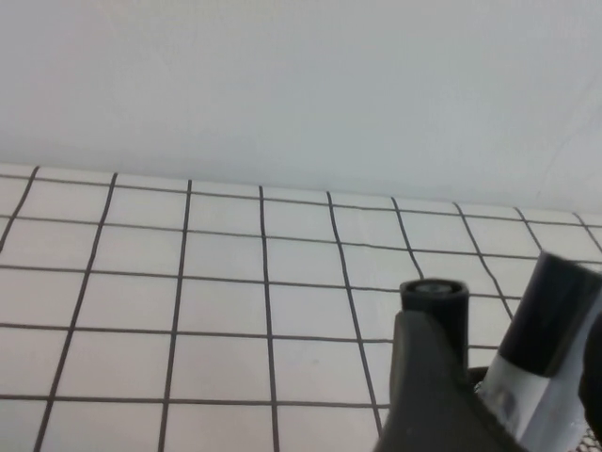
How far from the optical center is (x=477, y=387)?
163 millimetres

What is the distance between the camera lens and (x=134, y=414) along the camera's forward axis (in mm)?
254

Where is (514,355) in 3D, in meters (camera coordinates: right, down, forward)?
(0.060, 0.033, 0.157)

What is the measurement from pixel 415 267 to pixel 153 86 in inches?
7.90

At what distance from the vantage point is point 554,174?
427mm

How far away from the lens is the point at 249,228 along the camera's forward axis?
1.228 ft

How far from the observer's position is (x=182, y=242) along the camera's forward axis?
13.85 inches

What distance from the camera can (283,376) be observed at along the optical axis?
282mm

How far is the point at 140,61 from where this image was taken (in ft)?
1.136

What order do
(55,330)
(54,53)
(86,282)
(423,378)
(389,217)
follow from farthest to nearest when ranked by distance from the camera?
1. (389,217)
2. (54,53)
3. (86,282)
4. (55,330)
5. (423,378)

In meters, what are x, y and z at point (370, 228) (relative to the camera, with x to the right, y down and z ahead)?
(0.052, -0.004, 0.394)

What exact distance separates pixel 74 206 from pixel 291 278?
5.76 inches

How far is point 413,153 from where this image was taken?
40.6 centimetres

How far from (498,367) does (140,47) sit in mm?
276

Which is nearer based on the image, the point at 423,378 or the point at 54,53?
the point at 423,378

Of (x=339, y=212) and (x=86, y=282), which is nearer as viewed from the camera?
(x=86, y=282)

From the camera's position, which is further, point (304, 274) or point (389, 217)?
point (389, 217)

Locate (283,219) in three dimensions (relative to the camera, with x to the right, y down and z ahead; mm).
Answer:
(-8, -9, 386)

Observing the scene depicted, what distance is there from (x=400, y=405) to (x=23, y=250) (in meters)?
0.303

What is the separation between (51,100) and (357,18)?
0.195 m

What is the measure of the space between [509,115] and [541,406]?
0.282 meters

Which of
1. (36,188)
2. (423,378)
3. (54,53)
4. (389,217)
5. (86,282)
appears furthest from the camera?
(389,217)

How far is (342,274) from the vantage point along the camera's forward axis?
35.1 centimetres
